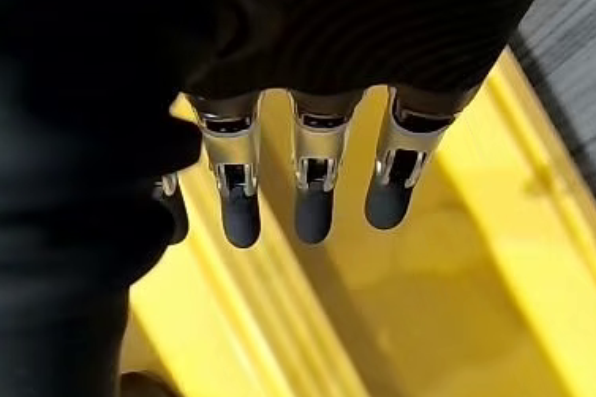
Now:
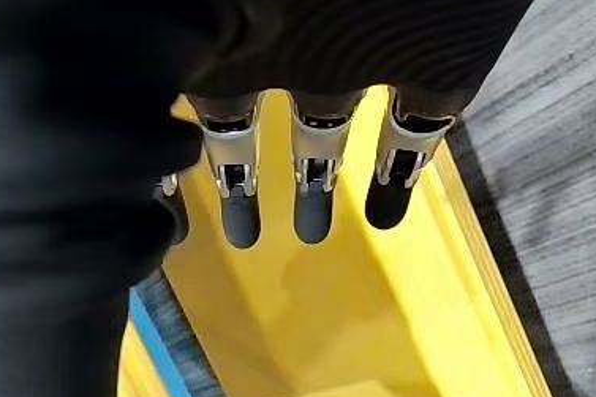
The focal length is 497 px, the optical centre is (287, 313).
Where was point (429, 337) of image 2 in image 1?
[568, 356]
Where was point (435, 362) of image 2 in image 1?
[576, 381]
